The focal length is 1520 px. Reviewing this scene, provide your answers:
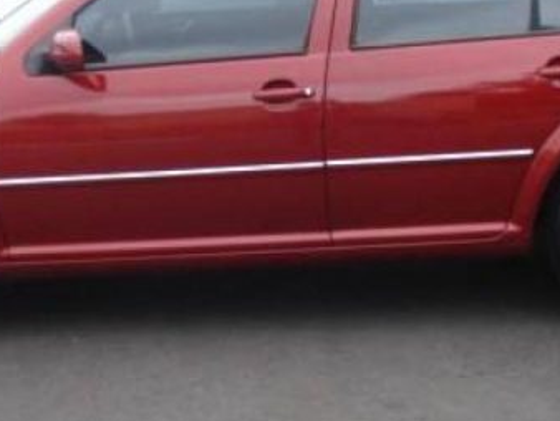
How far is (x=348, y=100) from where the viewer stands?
18.2ft

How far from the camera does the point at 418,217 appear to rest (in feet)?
18.6

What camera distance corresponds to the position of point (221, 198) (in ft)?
18.4

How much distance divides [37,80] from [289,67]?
923 millimetres

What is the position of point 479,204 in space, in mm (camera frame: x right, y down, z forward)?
(740, -22, 5654)

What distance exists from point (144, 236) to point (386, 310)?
1048 mm

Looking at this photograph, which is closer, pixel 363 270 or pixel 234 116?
pixel 234 116

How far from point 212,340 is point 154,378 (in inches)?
17.9

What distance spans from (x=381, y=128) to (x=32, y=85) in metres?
1.29

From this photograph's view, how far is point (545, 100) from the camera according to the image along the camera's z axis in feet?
18.3

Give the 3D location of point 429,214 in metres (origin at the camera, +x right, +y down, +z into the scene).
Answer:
(0.56, 0.02, 5.67)

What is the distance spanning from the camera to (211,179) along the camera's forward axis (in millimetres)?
5573

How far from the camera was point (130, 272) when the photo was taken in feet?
18.9

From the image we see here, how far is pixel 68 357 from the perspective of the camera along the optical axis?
5.60 m

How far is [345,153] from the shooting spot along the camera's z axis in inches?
219

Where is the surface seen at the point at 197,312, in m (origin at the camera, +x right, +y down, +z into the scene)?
(-0.33, 0.41, 6.09)

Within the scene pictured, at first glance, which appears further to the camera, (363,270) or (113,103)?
(363,270)

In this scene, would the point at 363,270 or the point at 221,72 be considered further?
the point at 363,270

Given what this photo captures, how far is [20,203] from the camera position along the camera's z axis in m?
5.61

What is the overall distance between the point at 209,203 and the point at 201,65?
0.51m

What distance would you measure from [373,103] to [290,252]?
0.64m
